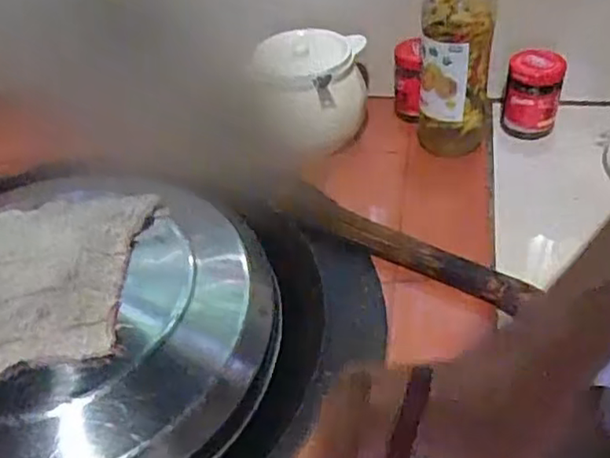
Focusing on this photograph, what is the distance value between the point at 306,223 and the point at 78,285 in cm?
24.3

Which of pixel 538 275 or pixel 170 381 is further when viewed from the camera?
pixel 538 275

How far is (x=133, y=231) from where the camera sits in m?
0.634

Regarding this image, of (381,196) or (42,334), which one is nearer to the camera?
(42,334)

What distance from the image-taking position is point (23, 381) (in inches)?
20.74

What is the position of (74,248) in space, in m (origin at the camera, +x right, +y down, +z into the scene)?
(-0.218, 0.018, 0.592)

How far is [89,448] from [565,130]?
671 millimetres

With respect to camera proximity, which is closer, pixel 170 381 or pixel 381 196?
pixel 170 381

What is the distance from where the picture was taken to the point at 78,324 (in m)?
0.553

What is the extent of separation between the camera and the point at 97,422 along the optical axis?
1.715ft

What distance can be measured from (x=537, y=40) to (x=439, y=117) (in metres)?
0.222

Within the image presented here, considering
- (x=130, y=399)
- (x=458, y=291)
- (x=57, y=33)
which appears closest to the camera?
(x=130, y=399)

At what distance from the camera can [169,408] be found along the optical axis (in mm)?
543

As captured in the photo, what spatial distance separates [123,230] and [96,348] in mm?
133

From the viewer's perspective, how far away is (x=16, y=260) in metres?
0.568

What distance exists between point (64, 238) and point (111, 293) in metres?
0.071

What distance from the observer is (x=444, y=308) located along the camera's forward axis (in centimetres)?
62.5

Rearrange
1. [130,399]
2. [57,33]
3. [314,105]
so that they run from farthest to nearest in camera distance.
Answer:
[57,33], [314,105], [130,399]

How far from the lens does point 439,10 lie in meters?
0.676

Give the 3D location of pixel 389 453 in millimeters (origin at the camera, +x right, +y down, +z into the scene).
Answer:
(30, 80, 224)

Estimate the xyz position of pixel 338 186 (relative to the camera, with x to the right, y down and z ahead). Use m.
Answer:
(0.049, -0.061, 0.914)

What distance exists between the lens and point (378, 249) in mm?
662

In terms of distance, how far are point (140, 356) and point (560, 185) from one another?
59.4 cm
